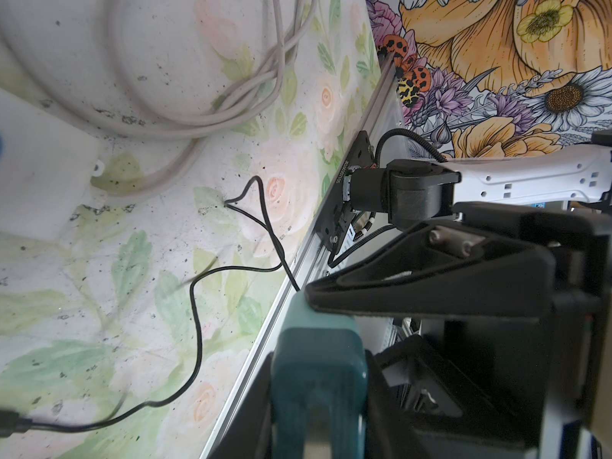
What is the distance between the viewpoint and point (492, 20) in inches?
16.12

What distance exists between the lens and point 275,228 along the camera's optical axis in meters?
0.29

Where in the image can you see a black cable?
[195,318]

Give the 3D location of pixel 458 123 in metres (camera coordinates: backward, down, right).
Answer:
(-0.570, -0.230, 0.352)

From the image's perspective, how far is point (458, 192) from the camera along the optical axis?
30.8 centimetres

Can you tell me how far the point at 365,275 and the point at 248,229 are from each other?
16.9 centimetres

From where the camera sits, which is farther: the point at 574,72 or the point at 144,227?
the point at 574,72

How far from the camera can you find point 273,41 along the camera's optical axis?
0.836 feet

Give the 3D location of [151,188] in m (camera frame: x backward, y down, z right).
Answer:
(-0.176, -0.026, -0.103)

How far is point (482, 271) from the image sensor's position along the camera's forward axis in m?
0.08

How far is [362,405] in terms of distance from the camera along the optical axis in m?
0.07

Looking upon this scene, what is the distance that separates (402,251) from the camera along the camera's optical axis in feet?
0.39

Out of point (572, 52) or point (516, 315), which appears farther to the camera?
point (572, 52)

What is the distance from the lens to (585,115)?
17.77 inches

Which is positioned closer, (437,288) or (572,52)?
(437,288)

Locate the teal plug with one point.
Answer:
(319,358)

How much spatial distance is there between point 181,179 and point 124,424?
164mm

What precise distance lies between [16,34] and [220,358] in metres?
0.24

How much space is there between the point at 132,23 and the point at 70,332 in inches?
7.00
